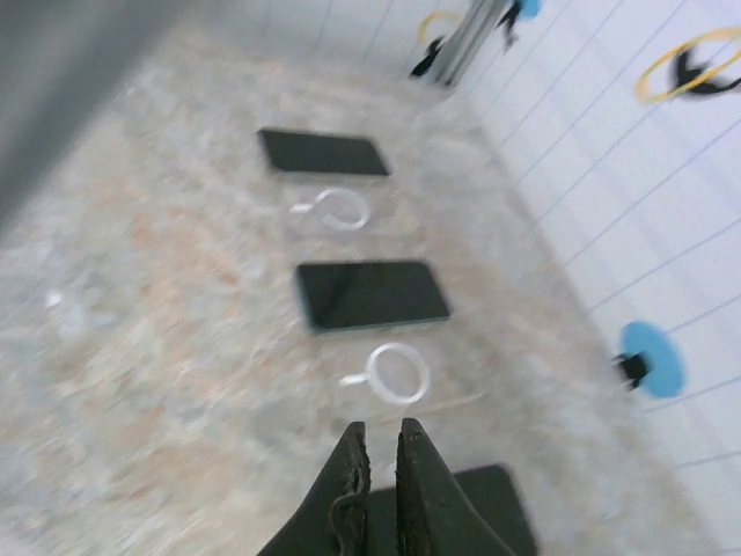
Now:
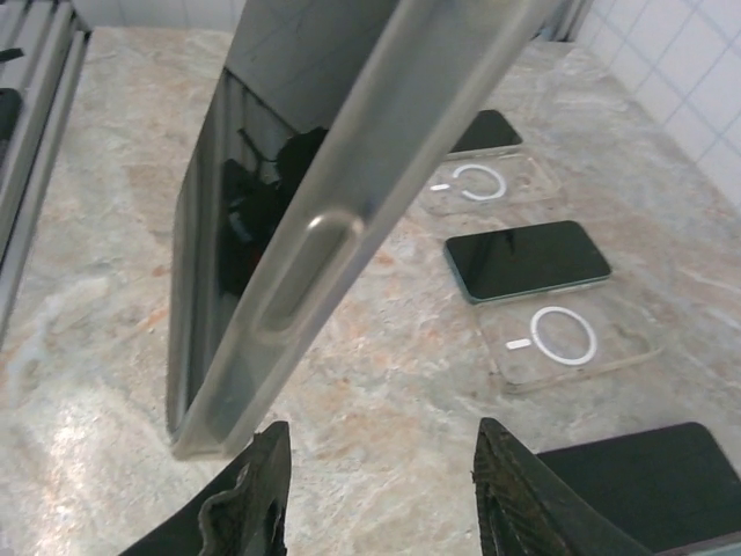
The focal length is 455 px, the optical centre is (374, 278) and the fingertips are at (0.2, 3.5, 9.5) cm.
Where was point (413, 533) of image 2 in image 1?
out of view
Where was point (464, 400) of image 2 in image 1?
[290, 435]
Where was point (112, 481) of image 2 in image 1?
out of view
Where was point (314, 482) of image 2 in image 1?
[98, 529]
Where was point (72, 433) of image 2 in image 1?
out of view
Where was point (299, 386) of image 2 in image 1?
[100, 413]
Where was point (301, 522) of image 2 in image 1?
out of view
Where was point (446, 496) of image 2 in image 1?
[253, 541]
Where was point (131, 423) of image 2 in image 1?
out of view
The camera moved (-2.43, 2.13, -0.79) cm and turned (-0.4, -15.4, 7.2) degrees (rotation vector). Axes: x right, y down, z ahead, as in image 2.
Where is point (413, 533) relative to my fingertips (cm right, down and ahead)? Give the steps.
Match in image 1: out of view, so can't triangulate
Depth by eye ≈ 27.0 cm
Right of the camera ≈ 2.3 cm
Down from the camera ≈ 15.3 cm
From the fingertips = (right, down, depth) − fingertips = (2.3, 15.3, 27.0) − (0.2, 3.5, 9.5) = (2.1, 11.8, 17.5) cm
Would closing now pinch that exact spot? no
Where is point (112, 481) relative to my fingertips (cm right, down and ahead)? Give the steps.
Match in image 1: out of view, so can't triangulate
Depth by eye ≈ 26.4 cm
Right of the camera ≈ -15.4 cm
Down from the camera ≈ 11.9 cm
From the fingertips = (right, down, depth) − fingertips = (-15.4, 11.9, 26.4) − (0.2, 3.5, 9.5) = (-15.6, 8.4, 16.9) cm
Would closing now pinch that exact spot? no
